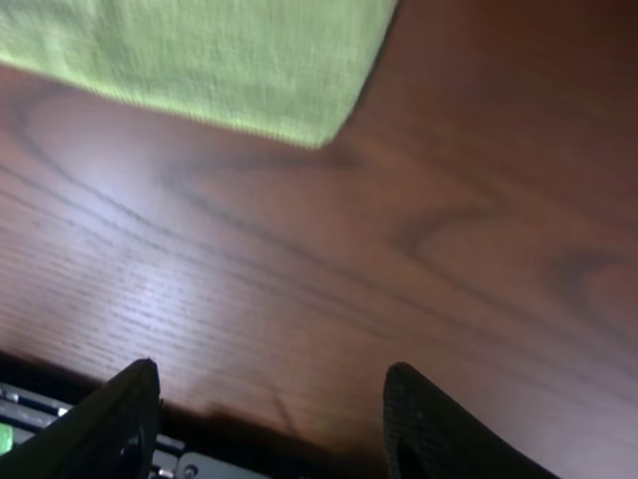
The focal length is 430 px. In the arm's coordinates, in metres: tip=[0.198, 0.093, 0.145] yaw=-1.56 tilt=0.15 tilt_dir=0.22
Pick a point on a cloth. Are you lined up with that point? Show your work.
Cloth: at (251, 65)
Going straight down, the gripper lands at: (280, 219)
Gap right in the image ≈ -0.016 m
Gap up in the image ≈ 0.083 m
Image right, in the arm's axes = (cos(yaw), sin(yaw)) = (cos(-1.56), sin(-1.56)) = (0.011, -1.000)
Image up, in the arm's axes = (-sin(yaw), cos(yaw)) = (1.000, 0.011)
Move = gap right * image right + gap up * image up = -0.016 * (0.011, -1.000) + 0.083 * (1.000, 0.011) = (0.083, 0.017) m
Goal = tip + move = (0.198, 0.093) + (0.083, 0.017) = (0.281, 0.110) m
Length of the move = sqrt(0.083^2 + 0.017^2) = 0.085 m
Lined up (within 0.02 m)? 0.085 >= 0.02, so no
